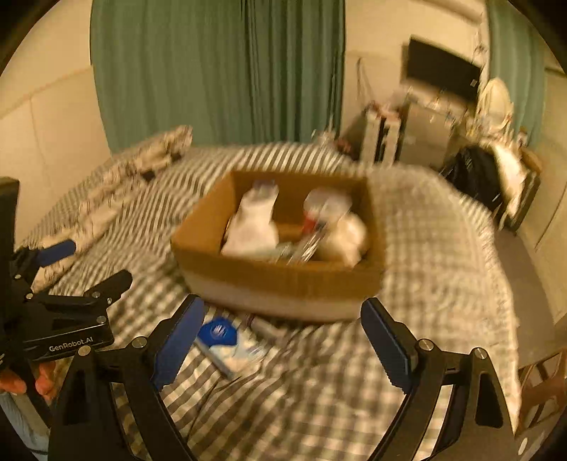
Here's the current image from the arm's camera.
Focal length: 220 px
Is it the cardboard box at pixel (280, 277) or point (459, 172) that's farther from the camera? Tell me briefly.
Point (459, 172).
Is it the cream cloth at pixel (346, 234) or the white sock at pixel (253, 223) that's farther from the camera? Tell me briefly.
The white sock.
Is it point (426, 137) or point (310, 214) that's farther from the camera? Tell me briefly.
Point (426, 137).
Is it point (111, 243) or point (273, 132) that's farther from the camera? Tell me briefly.
Point (273, 132).
What's the length of the vector from the cream cloth at pixel (346, 234) to the white sock at pixel (253, 223) in centimeters? Tell me briefly.
Estimated: 12.7 cm.
Tell me the distance from the camera to point (361, 219). Use centimeters. Tell me briefly.
Maybe 30.0 cm.
